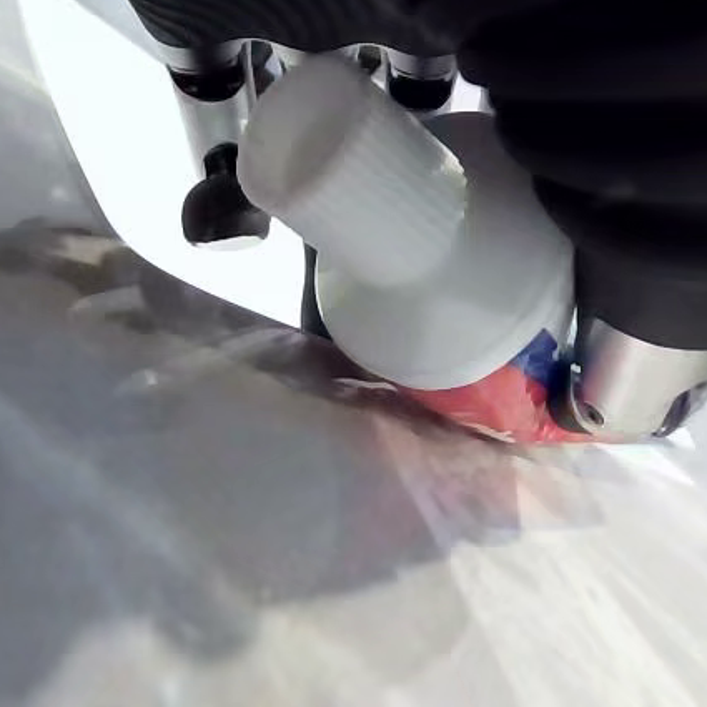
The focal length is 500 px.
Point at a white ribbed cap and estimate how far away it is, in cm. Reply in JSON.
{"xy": [335, 158], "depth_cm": 4.7}
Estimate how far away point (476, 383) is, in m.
0.07
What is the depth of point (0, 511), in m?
0.09
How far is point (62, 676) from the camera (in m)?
0.07
